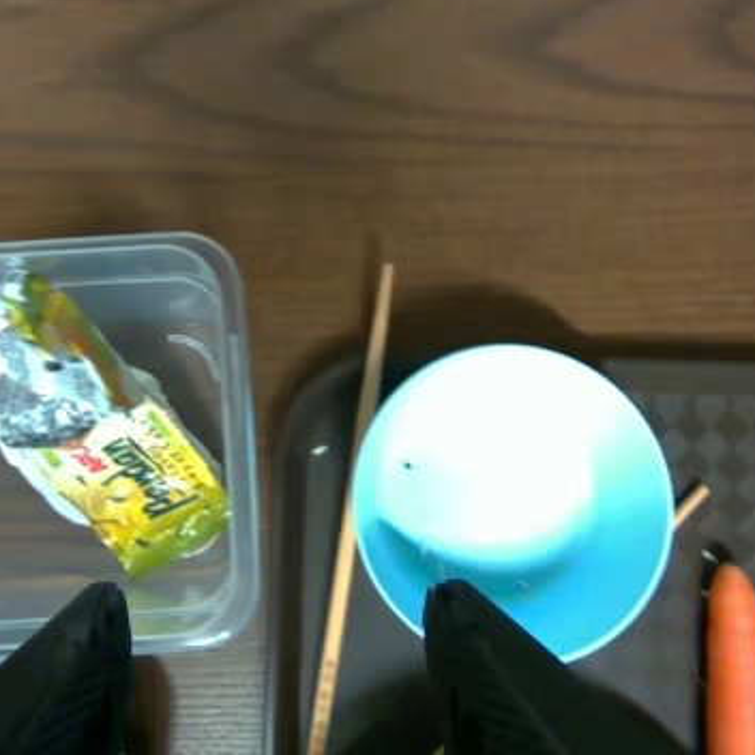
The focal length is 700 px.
Which side of the wrapper would you tap to send it away from the middle of the picture, left or right?
Right.
If something struck the wrapper on its right as seen in the photo, would the wrapper move toward the edge or the middle of the frame?
The edge.
